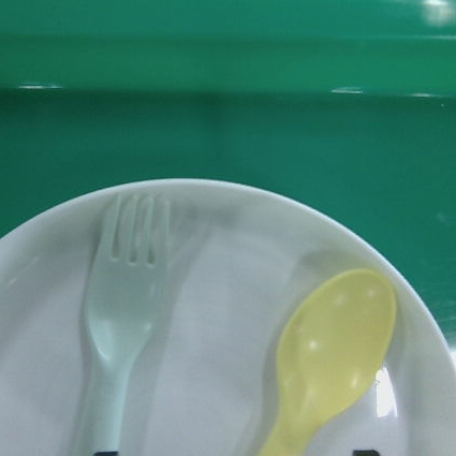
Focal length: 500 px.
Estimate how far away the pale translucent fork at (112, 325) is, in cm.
17.1
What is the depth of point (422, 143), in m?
0.18
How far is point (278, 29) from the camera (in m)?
0.14
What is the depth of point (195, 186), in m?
0.16
